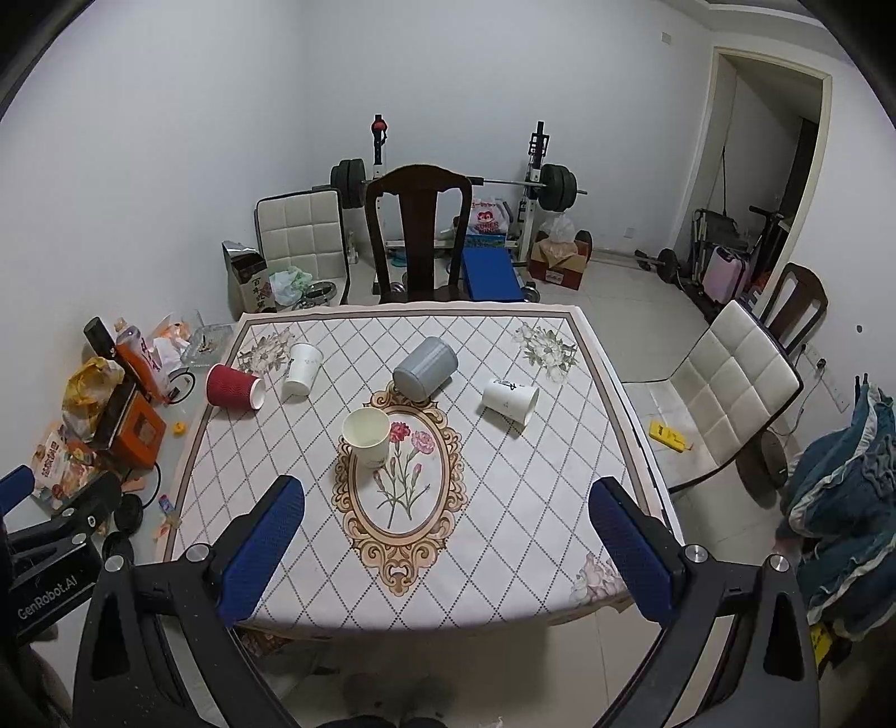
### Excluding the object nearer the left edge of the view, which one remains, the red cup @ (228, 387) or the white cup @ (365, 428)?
the white cup

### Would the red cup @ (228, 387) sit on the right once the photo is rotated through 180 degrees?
yes

